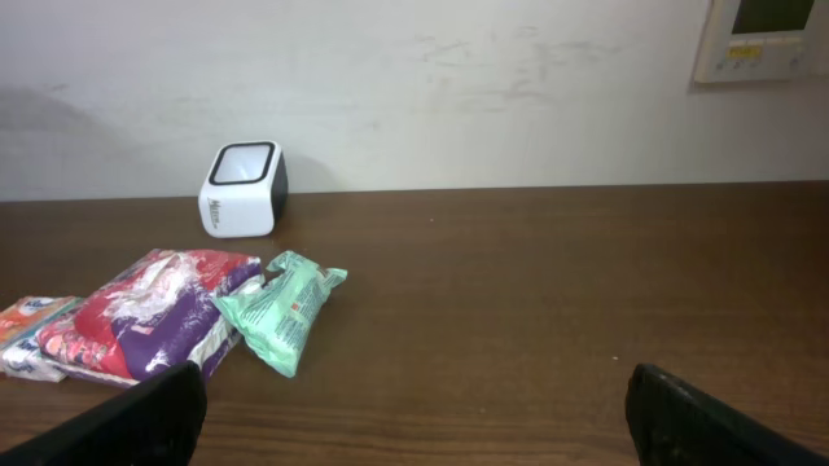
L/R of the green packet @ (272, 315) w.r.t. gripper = left
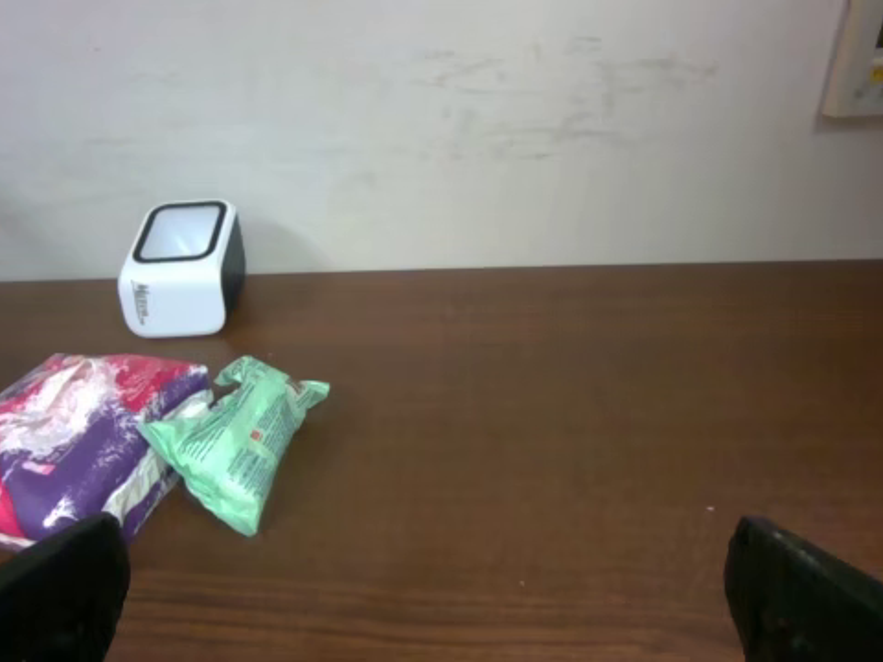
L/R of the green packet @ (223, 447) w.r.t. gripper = left
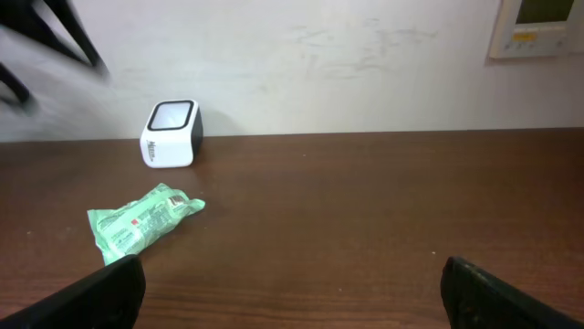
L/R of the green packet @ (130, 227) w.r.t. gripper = left
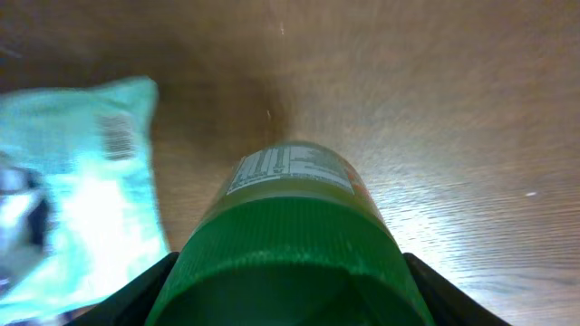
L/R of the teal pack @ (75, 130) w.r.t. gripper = left
